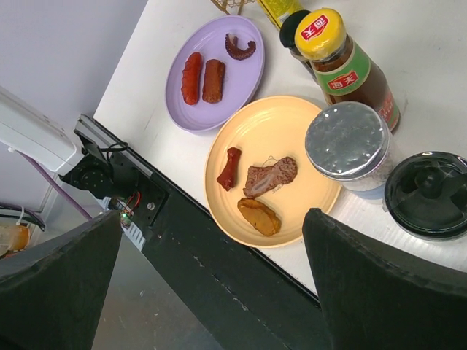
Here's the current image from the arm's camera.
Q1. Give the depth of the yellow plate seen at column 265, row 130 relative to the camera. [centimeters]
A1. 44.0cm

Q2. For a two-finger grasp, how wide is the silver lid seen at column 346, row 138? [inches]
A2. 2.2in

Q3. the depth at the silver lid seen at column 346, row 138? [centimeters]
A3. 22.6cm

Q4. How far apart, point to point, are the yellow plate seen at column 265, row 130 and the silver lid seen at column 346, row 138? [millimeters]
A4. 219mm

